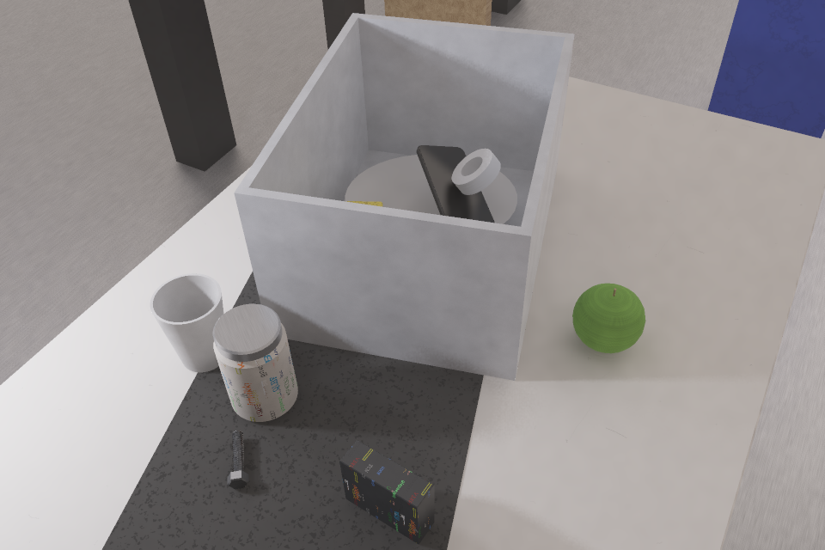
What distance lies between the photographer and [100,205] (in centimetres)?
242.6

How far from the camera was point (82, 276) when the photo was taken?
220.1 cm

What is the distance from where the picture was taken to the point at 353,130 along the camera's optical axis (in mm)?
1098

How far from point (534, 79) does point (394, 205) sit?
256mm

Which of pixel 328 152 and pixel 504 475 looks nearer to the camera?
pixel 504 475

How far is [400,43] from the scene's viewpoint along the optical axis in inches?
41.32

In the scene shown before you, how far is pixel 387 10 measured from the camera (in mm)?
2810

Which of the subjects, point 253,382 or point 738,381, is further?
point 738,381

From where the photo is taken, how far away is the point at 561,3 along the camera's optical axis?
3.339 meters

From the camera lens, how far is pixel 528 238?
71.9 cm

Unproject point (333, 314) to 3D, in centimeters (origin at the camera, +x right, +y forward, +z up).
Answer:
(-8.9, 87.0, -4.5)

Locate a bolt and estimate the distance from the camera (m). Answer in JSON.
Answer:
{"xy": [237, 472], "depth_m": 0.776}

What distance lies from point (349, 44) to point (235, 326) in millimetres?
442

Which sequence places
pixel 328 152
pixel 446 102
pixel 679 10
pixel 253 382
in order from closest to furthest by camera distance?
pixel 253 382
pixel 328 152
pixel 446 102
pixel 679 10

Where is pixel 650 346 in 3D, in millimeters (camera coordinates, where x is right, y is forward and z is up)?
(280, 903, -84)

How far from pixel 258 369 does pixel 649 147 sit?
28.50 inches

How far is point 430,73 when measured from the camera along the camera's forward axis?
1070mm

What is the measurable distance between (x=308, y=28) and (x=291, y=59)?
0.850 ft
